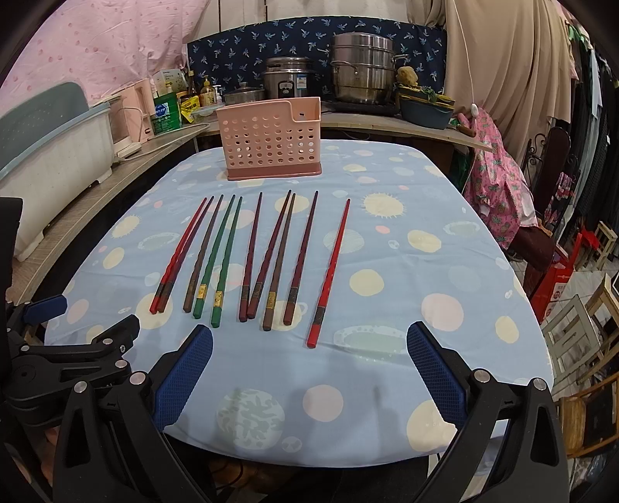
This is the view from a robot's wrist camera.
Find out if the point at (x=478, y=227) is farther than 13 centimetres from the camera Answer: Yes
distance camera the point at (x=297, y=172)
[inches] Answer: 16.8 inches
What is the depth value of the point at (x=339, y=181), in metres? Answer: 0.404 metres
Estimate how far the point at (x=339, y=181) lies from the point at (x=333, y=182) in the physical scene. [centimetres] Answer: 1.3 centimetres
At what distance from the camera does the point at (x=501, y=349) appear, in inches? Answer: 6.5 inches
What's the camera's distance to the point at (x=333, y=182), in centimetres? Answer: 40.0 centimetres
